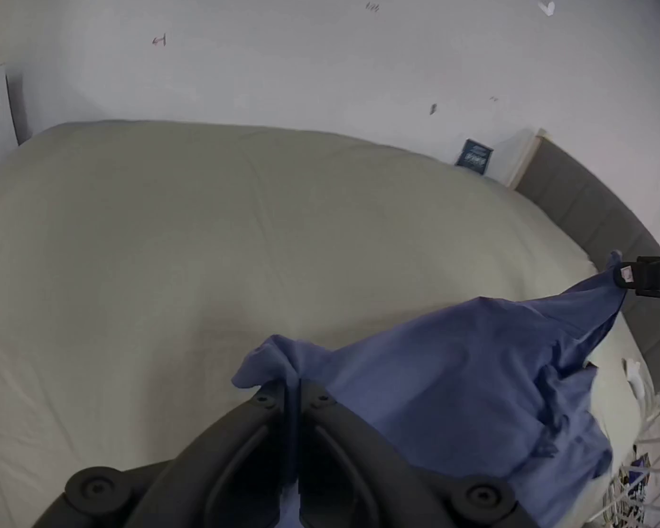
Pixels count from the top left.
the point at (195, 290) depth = 27.6 cm
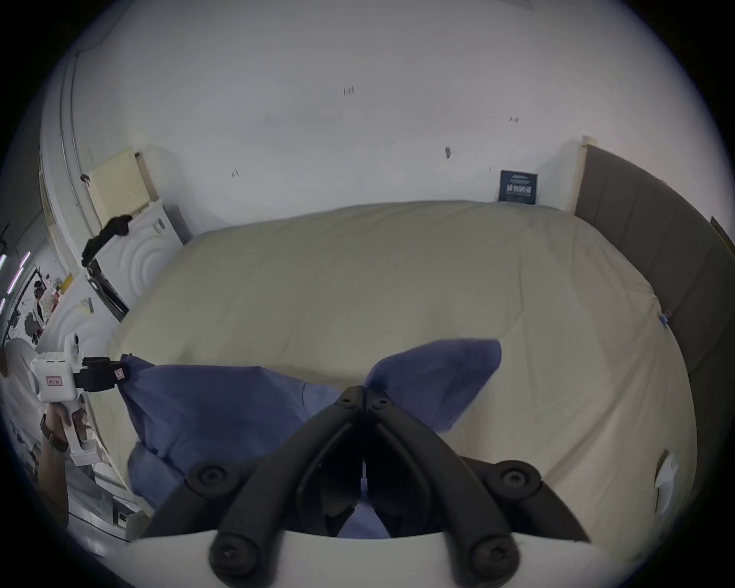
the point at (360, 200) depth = 88.5 cm
